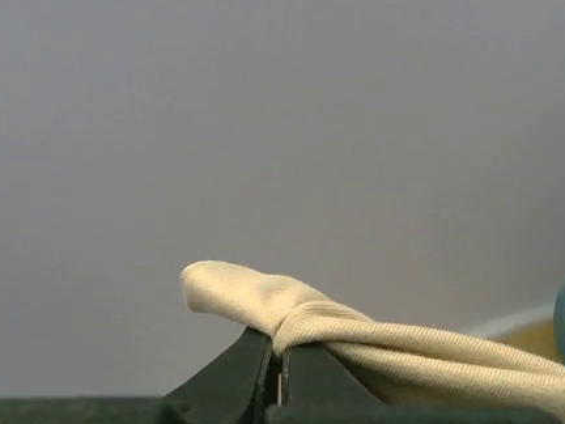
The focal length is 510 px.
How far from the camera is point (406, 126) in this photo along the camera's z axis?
27.23 inches

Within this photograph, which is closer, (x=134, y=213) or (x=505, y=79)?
(x=134, y=213)

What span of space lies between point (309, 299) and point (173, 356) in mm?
649

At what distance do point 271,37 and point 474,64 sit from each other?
0.280 m

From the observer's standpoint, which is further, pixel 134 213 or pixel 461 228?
pixel 461 228

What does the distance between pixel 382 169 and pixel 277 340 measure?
2.037 ft

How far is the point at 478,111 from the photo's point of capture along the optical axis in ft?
2.334

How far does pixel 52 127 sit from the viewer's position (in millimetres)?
576

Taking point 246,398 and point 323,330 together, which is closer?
point 246,398

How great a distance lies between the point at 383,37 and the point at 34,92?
404 mm

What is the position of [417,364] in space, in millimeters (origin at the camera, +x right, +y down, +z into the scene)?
(30, 33, 109)

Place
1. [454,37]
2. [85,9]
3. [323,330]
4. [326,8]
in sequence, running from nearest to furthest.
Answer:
[323,330] < [85,9] < [326,8] < [454,37]

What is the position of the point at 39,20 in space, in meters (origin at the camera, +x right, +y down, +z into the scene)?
(-0.244, -0.192, 0.536)

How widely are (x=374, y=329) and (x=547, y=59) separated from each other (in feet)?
2.400

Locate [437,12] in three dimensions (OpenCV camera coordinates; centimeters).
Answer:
(19.3, -24.7, 64.3)

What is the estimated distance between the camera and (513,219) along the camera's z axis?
0.803m

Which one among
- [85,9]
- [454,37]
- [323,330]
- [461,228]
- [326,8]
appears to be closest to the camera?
[323,330]

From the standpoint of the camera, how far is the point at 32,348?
2.192 feet

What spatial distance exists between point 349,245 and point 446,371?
634mm

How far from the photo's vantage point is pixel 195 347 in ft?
2.410

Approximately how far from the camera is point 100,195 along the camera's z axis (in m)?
0.618

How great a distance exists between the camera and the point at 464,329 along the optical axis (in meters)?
0.869

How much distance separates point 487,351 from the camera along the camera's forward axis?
113 millimetres
